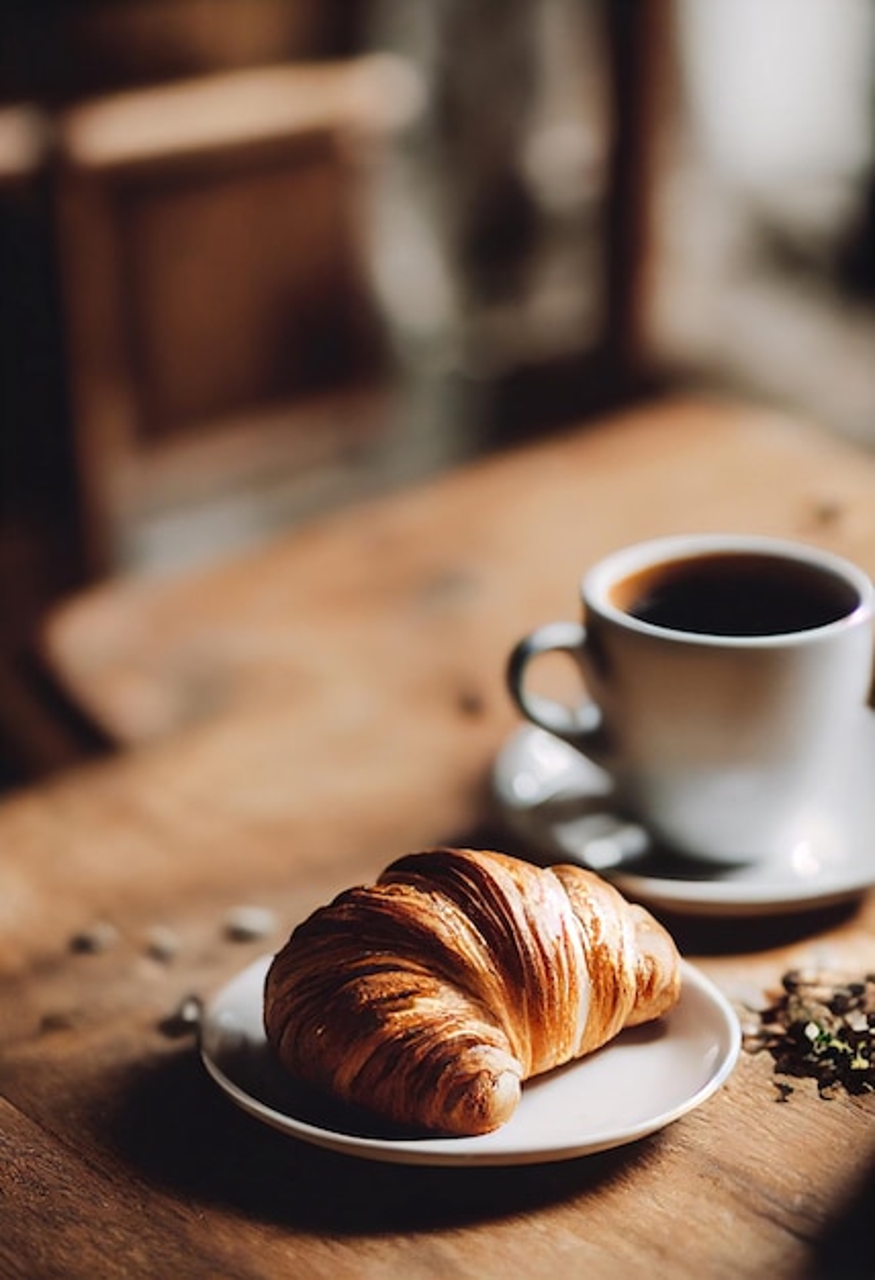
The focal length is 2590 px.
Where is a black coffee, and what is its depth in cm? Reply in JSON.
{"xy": [737, 596], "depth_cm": 86.8}
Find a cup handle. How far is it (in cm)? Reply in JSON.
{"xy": [550, 708], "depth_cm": 88.8}
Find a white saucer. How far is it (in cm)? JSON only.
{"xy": [544, 1105], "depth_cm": 72.7}
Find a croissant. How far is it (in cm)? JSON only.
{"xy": [461, 984], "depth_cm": 71.7}
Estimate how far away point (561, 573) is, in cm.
111.5
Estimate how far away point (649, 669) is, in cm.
82.4
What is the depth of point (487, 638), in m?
1.05
